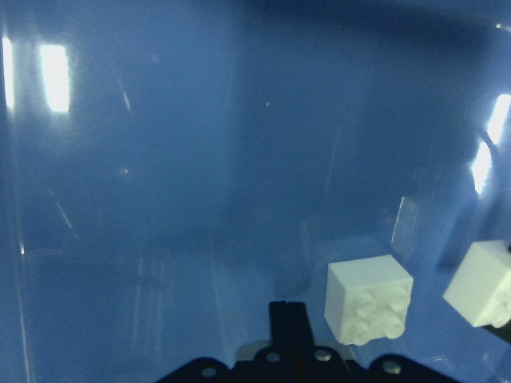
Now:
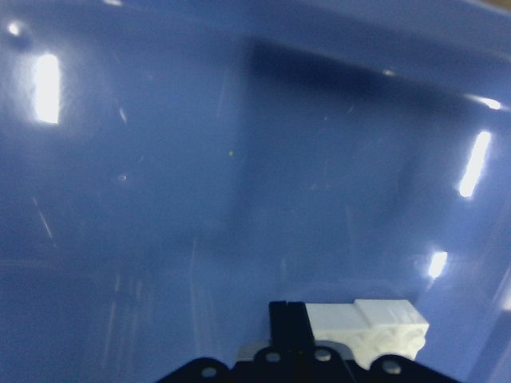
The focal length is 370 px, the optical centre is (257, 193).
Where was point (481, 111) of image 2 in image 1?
out of view
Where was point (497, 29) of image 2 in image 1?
out of view
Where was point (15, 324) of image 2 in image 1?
[46, 312]
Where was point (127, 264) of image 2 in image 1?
[147, 248]
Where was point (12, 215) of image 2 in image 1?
[32, 208]
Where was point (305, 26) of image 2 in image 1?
out of view
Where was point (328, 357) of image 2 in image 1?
on the gripper
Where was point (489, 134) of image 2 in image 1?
out of view
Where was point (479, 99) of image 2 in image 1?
out of view
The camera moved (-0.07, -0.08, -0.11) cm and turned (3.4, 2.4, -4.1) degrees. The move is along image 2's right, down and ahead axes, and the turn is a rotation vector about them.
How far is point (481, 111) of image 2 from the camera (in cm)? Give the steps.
Match in image 1: out of view, so can't triangulate
Depth: about 16.3 cm
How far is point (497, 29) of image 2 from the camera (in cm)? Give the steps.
Match in image 1: out of view, so can't triangulate
Depth: about 11.6 cm
